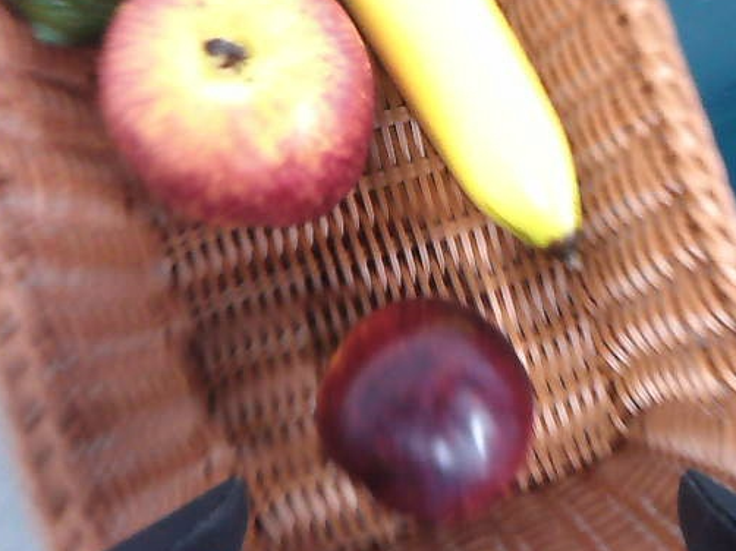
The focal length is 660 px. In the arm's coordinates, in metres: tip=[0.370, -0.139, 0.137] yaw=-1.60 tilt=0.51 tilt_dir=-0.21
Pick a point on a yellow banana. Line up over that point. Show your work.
Yellow banana: pixel (443, 38)
Going straight down, the gripper lands at: (451, 476)
Error right in the image ≈ -0.002 m
Error up in the image ≈ 0.124 m
Image right, in the arm's axes = (cos(yaw), sin(yaw)) = (cos(-1.60), sin(-1.60)) = (-0.029, -1.000)
Image up, in the arm's axes = (-sin(yaw), cos(yaw)) = (1.000, -0.029)
Move = error right · image right + error up · image up = -0.002 · (-0.029, -1.000) + 0.124 · (1.000, -0.029) = (0.124, -0.002) m
Goal = tip + move = (0.370, -0.139) + (0.124, -0.002) = (0.494, -0.141) m
Length of the move = √(0.124² + (-0.002)²) = 0.124 m
Lined up before moving (within 0.02 m)? 0.124 ≥ 0.02, so no
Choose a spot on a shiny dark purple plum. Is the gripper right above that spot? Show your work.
Shiny dark purple plum: pixel (422, 413)
Going straight down, the gripper lands at: (451, 476)
Error right in the image ≈ -0.007 m
Error up in the image ≈ 0.016 m
Image right, in the arm's axes = (cos(yaw), sin(yaw)) = (cos(-1.60), sin(-1.60)) = (-0.029, -1.000)
Image up, in the arm's axes = (-sin(yaw), cos(yaw)) = (1.000, -0.029)
Move = error right · image right + error up · image up = -0.007 · (-0.029, -1.000) + 0.016 · (1.000, -0.029) = (0.016, 0.007) m
Goal = tip + move = (0.370, -0.139) + (0.016, 0.007) = (0.386, -0.132) m
Length of the move = √(0.016² + 0.007²) = 0.017 m
Lined up (within 0.02 m)? 0.017 < 0.02, so yes
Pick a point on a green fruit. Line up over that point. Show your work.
Green fruit: pixel (68, 10)
Going straight down, the gripper lands at: (451, 476)
Error right in the image ≈ -0.106 m
Error up in the image ≈ 0.127 m
Image right, in the arm's axes = (cos(yaw), sin(yaw)) = (cos(-1.60), sin(-1.60)) = (-0.029, -1.000)
Image up, in the arm's axes = (-sin(yaw), cos(yaw)) = (1.000, -0.029)
Move = error right · image right + error up · image up = -0.106 · (-0.029, -1.000) + 0.127 · (1.000, -0.029) = (0.130, 0.102) m
Goal = tip + move = (0.370, -0.139) + (0.130, 0.102) = (0.500, -0.037) m
Length of the move = √(0.130² + 0.102²) = 0.165 m
Lined up before moving (within 0.02 m)? 0.165 ≥ 0.02, so no
